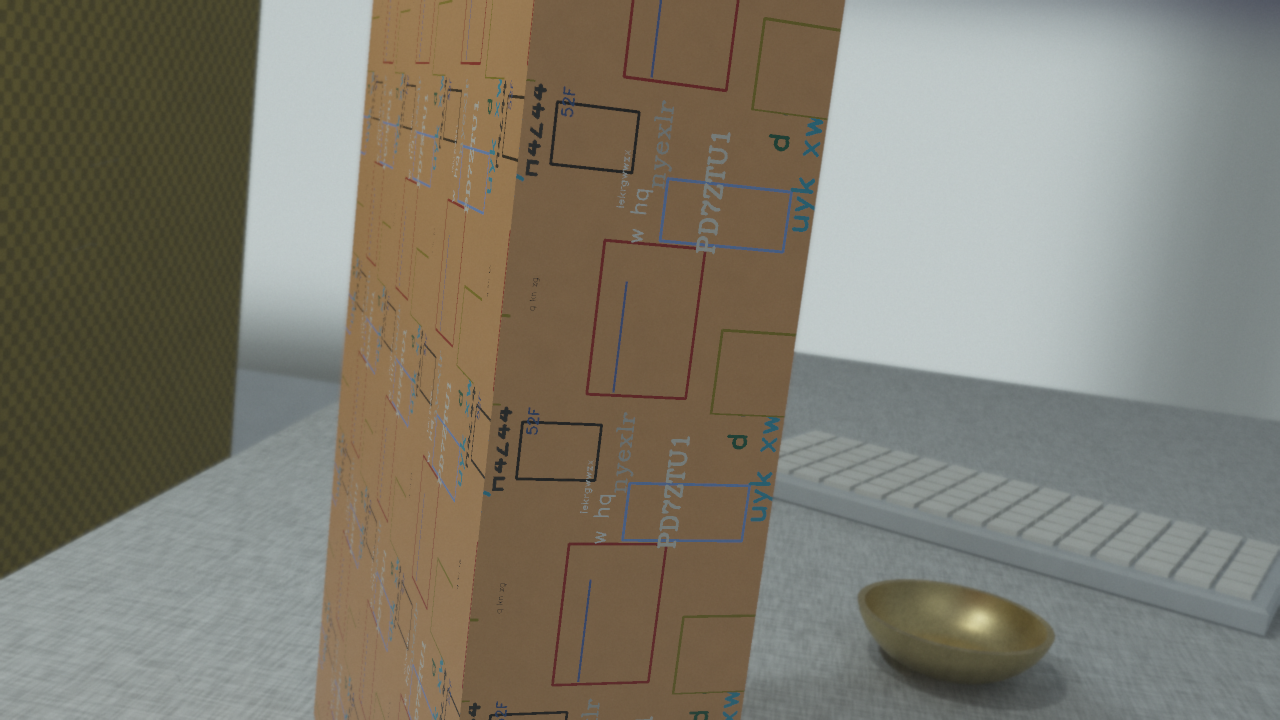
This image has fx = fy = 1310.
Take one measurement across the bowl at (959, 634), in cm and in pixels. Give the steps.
Physical span ≈ 7.1 cm
Edges: (860, 612), (1044, 653)
Span in pixels = √((1044 - 860)² + (653 - 612)²) = 189 px
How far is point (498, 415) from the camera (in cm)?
22.1
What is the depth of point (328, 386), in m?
4.933
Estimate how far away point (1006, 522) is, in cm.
69.8
